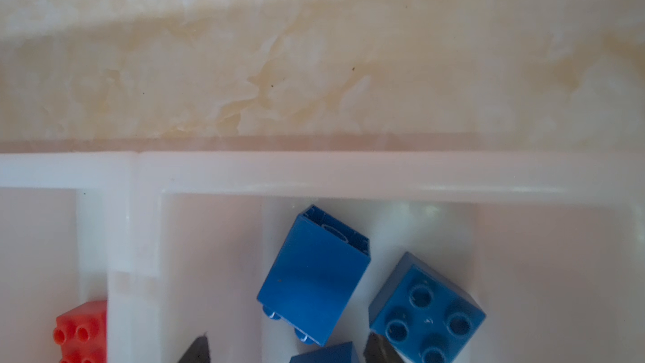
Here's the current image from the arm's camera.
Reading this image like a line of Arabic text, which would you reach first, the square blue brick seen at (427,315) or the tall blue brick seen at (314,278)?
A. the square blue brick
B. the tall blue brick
A. the square blue brick
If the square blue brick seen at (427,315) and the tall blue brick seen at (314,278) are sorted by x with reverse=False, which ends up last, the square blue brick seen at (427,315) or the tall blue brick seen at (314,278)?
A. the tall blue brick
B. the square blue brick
B. the square blue brick
